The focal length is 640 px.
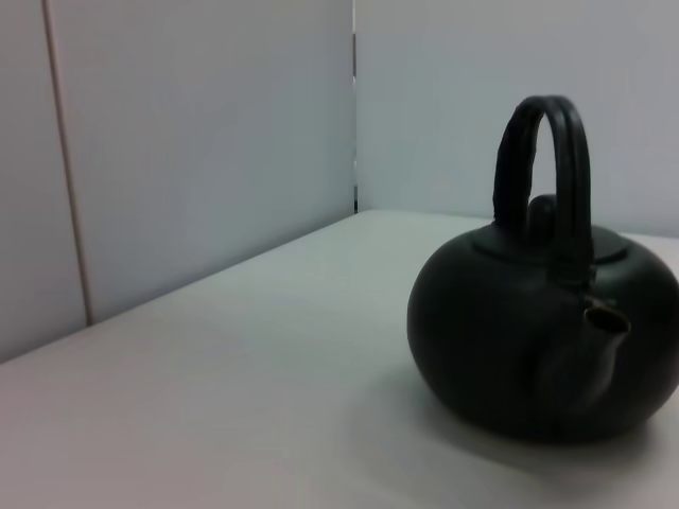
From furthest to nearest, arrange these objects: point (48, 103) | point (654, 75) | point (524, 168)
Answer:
point (654, 75)
point (48, 103)
point (524, 168)

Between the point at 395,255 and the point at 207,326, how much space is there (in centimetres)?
21.7

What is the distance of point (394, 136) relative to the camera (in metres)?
0.755

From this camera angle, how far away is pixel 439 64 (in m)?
0.705

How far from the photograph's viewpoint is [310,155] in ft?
2.269

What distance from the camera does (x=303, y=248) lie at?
0.641 meters

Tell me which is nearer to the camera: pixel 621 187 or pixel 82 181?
pixel 82 181

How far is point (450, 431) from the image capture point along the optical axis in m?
0.320

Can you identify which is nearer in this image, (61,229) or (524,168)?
(524,168)

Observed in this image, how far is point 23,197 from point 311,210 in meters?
0.341

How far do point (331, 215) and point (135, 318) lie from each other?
321 millimetres

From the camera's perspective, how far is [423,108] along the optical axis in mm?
728

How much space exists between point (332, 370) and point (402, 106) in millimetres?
435

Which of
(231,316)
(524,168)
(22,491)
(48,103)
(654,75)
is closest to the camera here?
(22,491)

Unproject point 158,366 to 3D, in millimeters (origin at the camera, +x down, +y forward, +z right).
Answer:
(67, 400, -107)

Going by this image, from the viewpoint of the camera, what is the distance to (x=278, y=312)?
0.479 m

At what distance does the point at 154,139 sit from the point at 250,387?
228 mm

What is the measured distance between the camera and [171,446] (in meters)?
0.315

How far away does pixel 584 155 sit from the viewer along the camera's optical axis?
0.267m

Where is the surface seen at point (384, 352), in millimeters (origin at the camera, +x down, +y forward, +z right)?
(60, 407, 33)

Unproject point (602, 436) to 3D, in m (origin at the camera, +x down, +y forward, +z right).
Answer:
(0.081, 0.293, 0.121)

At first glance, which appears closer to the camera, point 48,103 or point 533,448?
point 533,448

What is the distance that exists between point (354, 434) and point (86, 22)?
321 mm
